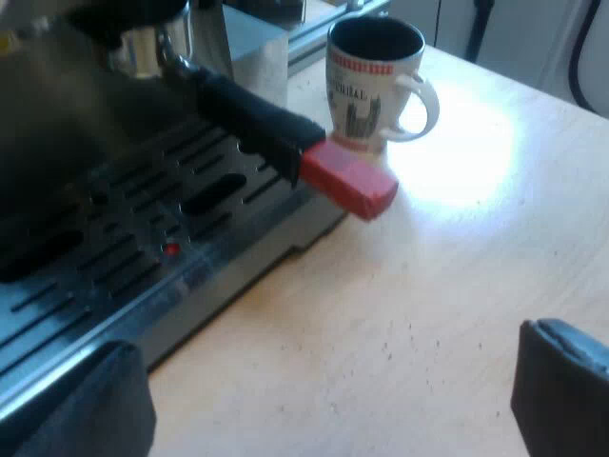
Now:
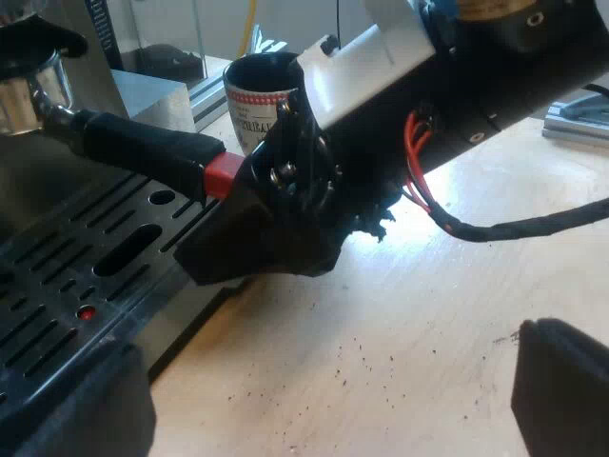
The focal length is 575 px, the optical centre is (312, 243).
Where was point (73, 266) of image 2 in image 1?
[162, 200]
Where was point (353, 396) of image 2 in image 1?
[396, 371]
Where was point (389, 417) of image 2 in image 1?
[426, 398]
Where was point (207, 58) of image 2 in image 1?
[309, 1]
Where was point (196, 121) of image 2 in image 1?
[289, 67]
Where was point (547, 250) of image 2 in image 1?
out of view
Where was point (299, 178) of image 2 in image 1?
moved
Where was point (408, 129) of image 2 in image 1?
moved
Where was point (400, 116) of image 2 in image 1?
moved
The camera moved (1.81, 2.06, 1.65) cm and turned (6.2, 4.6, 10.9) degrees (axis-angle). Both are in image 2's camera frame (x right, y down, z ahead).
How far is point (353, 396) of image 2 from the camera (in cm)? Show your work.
In image 1: (396, 371)
Lens distortion: small
Without the rotation = (396, 371) rotated by (-6.2, -4.6, -10.9) degrees = (380, 422)
Parallax in x = 380 - 353 = 27 px
Pixels from centre = 380 - 312 = 68 px
Depth = (focal length * move right - pixels from centre * move ahead) / parallax = (575 * 1.81 - 68 * 1.65) / 27 = (1040.75 - 112.2) / 27 = 928.55 / 27 = 34.4 cm
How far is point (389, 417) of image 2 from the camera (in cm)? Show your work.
In image 1: (426, 398)
Lens distortion: small
Without the rotation = (426, 398) rotated by (-6.2, -4.6, -10.9) degrees = (415, 443)
Parallax in x = 415 - 389 = 26 px
Pixels from centre = 415 - 312 = 103 px
Depth = (focal length * move right - pixels from centre * move ahead) / parallax = (575 * 1.81 - 103 * 1.65) / 26 = (1040.75 - 169.95) / 26 = 870.8 / 26 = 33.5 cm
